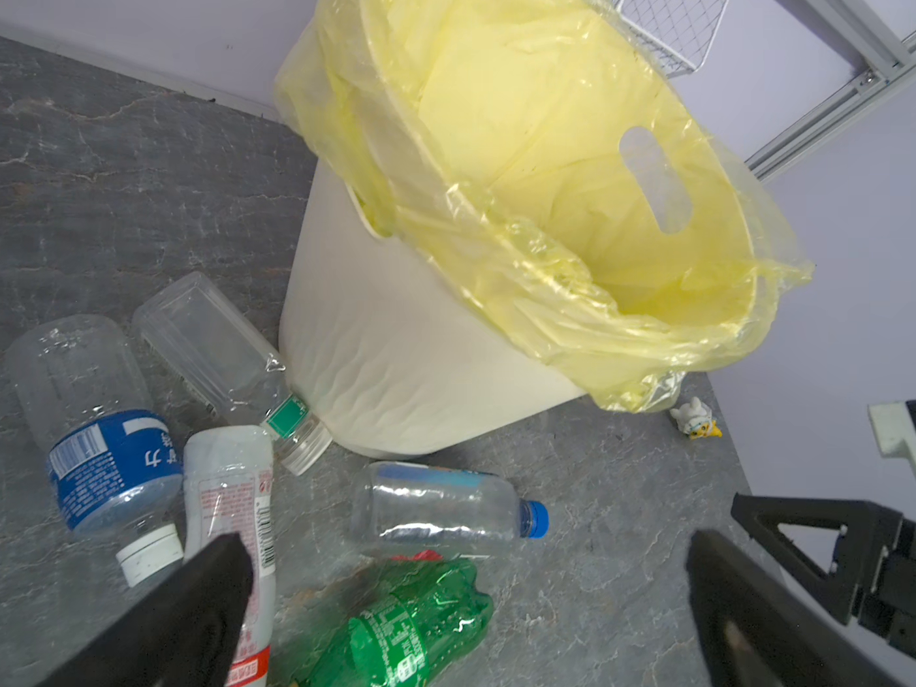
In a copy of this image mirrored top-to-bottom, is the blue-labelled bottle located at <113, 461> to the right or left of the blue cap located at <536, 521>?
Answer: left
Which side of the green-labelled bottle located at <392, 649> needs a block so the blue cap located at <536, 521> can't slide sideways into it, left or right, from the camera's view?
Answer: right
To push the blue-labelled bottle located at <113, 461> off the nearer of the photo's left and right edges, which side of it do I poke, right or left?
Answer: right
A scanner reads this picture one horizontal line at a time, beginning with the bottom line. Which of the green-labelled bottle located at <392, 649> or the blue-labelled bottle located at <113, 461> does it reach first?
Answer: the green-labelled bottle
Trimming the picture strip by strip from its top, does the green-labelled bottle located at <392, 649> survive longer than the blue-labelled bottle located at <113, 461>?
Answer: yes
